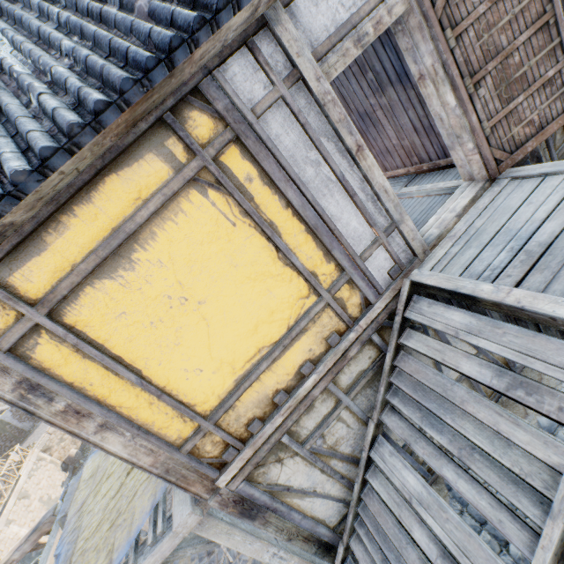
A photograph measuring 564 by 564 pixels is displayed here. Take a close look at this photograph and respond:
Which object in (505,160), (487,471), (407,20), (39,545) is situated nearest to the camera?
(487,471)

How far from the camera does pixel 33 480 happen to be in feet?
65.4

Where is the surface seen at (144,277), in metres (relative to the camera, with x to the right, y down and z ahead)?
(-1.16, -0.04, 2.38)

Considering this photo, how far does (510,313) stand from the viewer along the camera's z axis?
2.32 meters

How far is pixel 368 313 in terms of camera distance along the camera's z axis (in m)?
3.23

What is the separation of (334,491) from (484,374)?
251 cm

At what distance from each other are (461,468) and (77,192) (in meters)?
3.92

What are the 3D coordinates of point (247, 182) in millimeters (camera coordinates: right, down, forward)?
(-311, -886, 2520)

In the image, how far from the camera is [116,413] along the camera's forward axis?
251cm

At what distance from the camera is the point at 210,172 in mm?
2391

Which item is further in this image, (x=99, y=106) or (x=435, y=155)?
(x=435, y=155)

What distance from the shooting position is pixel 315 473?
3475mm

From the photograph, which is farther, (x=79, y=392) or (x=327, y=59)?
(x=327, y=59)

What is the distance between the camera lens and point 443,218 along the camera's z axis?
3.51 metres

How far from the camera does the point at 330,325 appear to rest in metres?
3.15

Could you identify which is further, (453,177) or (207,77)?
(453,177)

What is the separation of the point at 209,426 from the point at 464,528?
8.02 ft

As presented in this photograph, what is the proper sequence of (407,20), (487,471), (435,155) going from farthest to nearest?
(435,155)
(407,20)
(487,471)

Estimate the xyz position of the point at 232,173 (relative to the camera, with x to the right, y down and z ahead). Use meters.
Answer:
(-0.43, -0.95, 2.46)

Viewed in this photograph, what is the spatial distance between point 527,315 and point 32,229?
3.75m

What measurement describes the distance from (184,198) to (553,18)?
4118mm

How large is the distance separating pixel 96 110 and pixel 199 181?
2.97 feet

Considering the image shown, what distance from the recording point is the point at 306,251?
2861 mm
